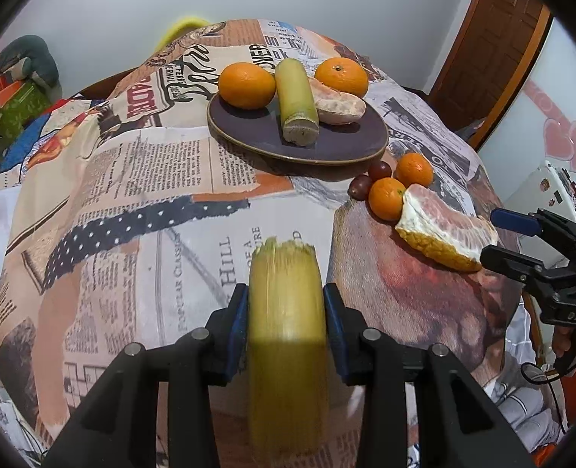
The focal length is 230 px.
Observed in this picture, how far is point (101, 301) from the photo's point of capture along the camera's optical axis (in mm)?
104

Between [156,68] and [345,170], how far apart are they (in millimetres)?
510

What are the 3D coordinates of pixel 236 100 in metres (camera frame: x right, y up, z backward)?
(-0.051, 0.134, -0.203)

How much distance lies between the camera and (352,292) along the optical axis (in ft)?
0.436

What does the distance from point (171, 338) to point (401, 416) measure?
0.368 feet

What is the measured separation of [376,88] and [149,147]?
37.0 cm

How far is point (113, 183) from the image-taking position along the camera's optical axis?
147 mm

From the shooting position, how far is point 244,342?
89 mm

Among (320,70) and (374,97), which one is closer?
(320,70)

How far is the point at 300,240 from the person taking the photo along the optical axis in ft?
0.490

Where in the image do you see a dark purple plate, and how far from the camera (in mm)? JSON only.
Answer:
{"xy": [258, 138], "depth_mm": 200}

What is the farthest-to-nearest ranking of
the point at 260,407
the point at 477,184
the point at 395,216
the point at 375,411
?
the point at 477,184, the point at 395,216, the point at 260,407, the point at 375,411

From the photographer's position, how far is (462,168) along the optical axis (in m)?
0.273

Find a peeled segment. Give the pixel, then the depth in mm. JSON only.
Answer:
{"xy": [339, 108], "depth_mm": 210}

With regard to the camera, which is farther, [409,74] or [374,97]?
[409,74]

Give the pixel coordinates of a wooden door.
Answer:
(489, 55)

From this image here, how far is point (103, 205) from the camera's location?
135 mm

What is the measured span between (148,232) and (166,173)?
5.5 centimetres

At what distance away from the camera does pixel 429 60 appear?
1.419 m

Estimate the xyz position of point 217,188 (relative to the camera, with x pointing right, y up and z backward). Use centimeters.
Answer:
(-5.2, 3.4, -16.5)
